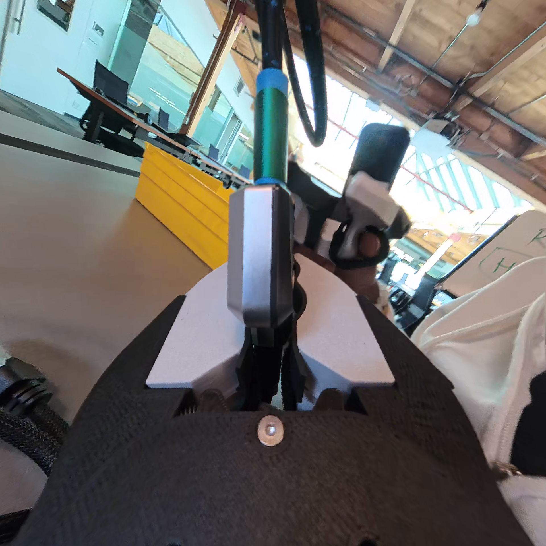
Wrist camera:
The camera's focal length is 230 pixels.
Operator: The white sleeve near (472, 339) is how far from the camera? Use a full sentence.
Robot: The white sleeve near (472, 339) has a depth from the camera of 7.9 in.
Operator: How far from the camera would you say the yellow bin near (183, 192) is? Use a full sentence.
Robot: The range from the camera to the yellow bin near (183, 192) is 14.7 in.
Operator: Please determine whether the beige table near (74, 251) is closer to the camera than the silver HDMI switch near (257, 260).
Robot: no
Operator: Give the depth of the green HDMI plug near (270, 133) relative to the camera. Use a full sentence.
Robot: The distance from the camera to the green HDMI plug near (270, 133) is 2.8 in.
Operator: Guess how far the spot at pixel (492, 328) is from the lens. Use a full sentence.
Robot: The estimated depth of the spot at pixel (492, 328) from the camera is 7.7 in.
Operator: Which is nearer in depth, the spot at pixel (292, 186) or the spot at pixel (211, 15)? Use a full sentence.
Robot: In the depth comparison of the spot at pixel (292, 186) and the spot at pixel (211, 15), the closer one is the spot at pixel (292, 186).
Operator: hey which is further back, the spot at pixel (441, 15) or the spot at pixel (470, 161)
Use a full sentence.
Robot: Between the spot at pixel (441, 15) and the spot at pixel (470, 161), the more distant from the lens is the spot at pixel (470, 161).
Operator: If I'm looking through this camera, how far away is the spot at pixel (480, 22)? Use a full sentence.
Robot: The estimated depth of the spot at pixel (480, 22) from the camera is 95.0 in.
